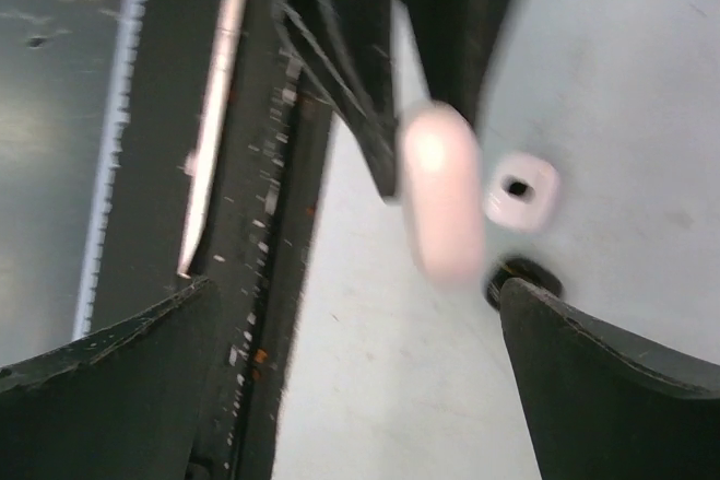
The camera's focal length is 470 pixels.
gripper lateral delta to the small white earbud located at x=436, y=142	Right: 1.0 inches.
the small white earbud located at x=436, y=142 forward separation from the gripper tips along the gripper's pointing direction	1.6 inches.
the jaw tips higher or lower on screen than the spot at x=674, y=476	Higher.
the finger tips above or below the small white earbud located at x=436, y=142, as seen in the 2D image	Below.
